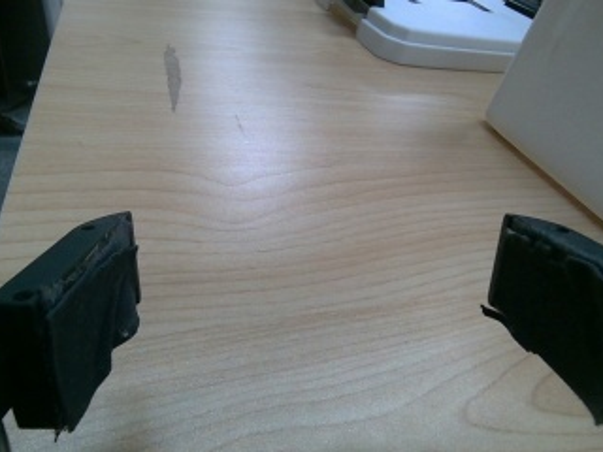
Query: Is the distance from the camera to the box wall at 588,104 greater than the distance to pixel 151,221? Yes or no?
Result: Yes
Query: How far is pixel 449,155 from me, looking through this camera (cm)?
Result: Close to 28.7 cm.
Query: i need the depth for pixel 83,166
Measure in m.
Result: It's about 0.193 m away.
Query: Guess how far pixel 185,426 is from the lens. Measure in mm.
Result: 119 mm.
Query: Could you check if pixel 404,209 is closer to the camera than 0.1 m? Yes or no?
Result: No
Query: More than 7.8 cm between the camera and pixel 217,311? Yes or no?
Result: Yes
